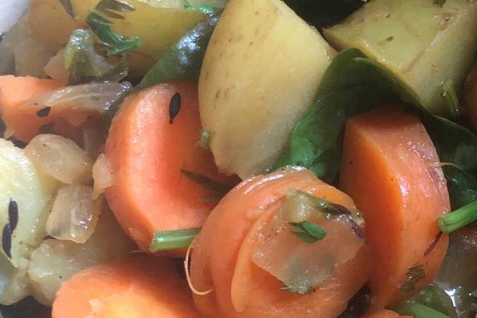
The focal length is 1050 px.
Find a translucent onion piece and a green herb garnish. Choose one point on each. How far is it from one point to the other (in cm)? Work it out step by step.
Translucent onion piece: at (303, 254), depth ≈ 16.5 cm
Green herb garnish: at (173, 239), depth ≈ 17.5 cm
Gap in the image plane ≈ 2.1 cm
Depth gap = 17.5 - 16.5 = 1.0 cm
Straight-line distance = √(gap in the image plane² + depth gap²) = √(2.1² + 1.0²) = 2.3 cm
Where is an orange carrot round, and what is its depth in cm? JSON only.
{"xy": [396, 200], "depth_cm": 17.0}
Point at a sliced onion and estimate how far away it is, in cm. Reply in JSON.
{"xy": [82, 97], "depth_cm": 19.0}
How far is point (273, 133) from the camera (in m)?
0.178
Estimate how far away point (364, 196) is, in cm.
17.4
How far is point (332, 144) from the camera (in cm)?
18.1
